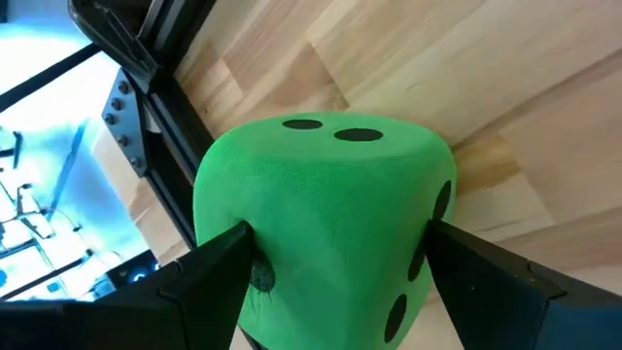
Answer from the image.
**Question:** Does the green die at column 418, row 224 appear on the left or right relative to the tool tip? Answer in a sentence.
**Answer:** The side of the gripper that the green die at column 418, row 224 is on is the right.

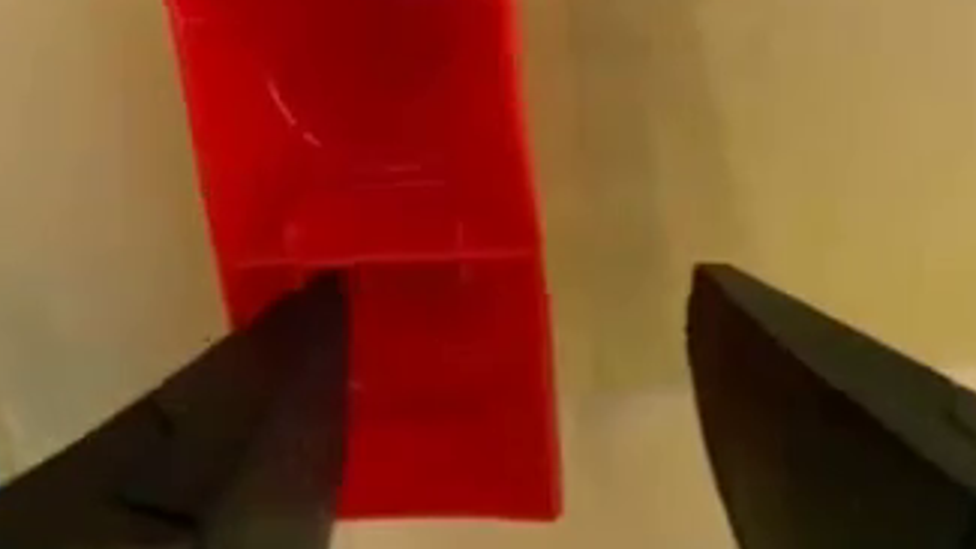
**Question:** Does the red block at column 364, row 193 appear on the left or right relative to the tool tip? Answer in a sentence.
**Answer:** The side of the gripper that the red block at column 364, row 193 is on is the left.

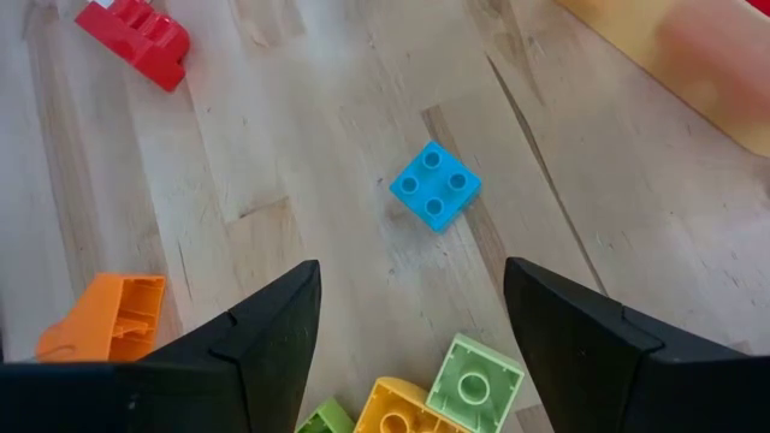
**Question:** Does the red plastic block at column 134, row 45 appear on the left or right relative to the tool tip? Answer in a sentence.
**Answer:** The side of the gripper that the red plastic block at column 134, row 45 is on is the left.

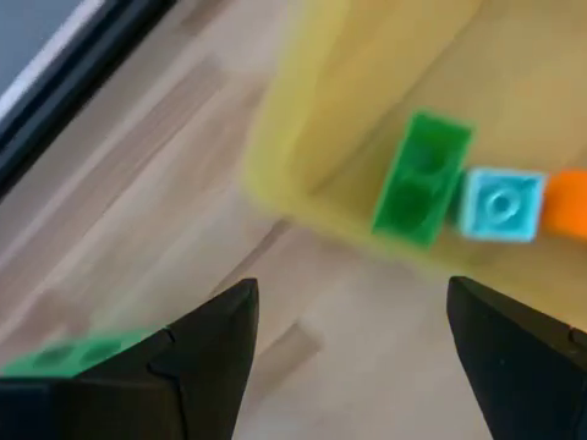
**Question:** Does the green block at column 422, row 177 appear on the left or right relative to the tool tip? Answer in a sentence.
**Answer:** The side of the gripper that the green block at column 422, row 177 is on is the right.

